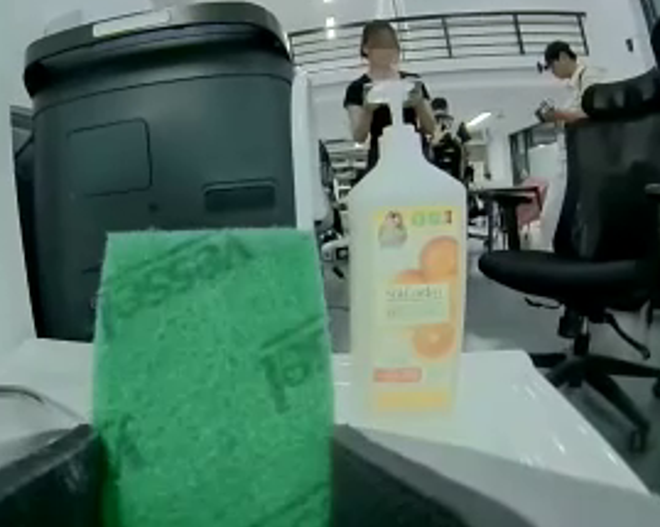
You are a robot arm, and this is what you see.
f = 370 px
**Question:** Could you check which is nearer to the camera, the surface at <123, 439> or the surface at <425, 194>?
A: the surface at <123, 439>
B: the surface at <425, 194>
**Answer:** A: the surface at <123, 439>

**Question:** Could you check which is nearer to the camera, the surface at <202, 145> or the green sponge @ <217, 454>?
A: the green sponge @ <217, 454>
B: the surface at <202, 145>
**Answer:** A: the green sponge @ <217, 454>

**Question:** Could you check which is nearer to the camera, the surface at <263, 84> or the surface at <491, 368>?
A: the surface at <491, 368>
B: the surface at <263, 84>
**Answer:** A: the surface at <491, 368>

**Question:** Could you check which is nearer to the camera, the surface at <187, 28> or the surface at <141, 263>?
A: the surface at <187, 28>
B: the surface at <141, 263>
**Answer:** B: the surface at <141, 263>

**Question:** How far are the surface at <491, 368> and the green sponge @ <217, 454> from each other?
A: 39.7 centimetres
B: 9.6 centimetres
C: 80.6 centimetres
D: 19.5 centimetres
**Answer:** A: 39.7 centimetres

